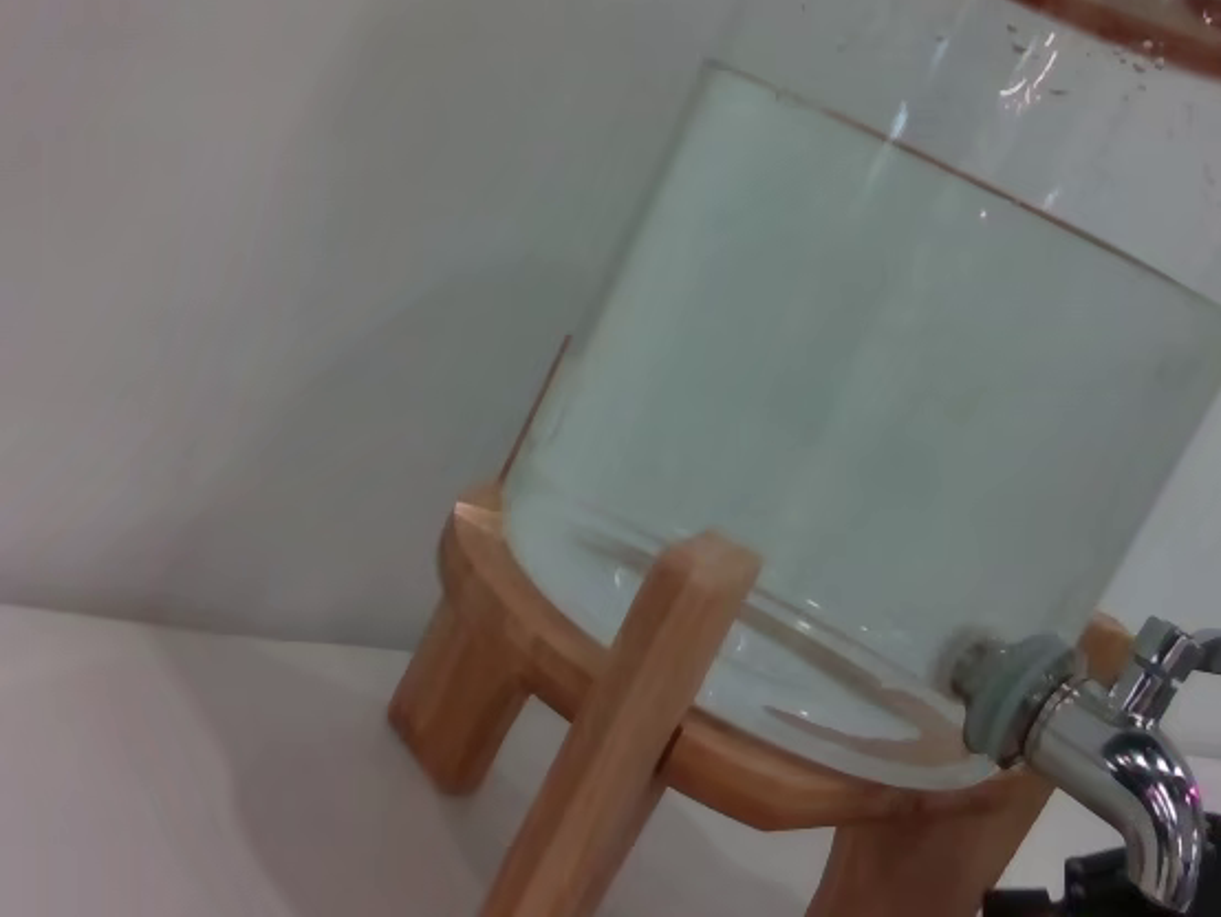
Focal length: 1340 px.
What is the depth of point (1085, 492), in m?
0.278
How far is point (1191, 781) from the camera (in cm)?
27.5
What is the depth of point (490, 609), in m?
0.285
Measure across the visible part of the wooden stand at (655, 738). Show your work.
True size ≈ 18.9 cm
Edges: (402, 683), (1033, 820)
Size in pixels = √((1033 − 402)² + (820 − 683)²) = 646 px
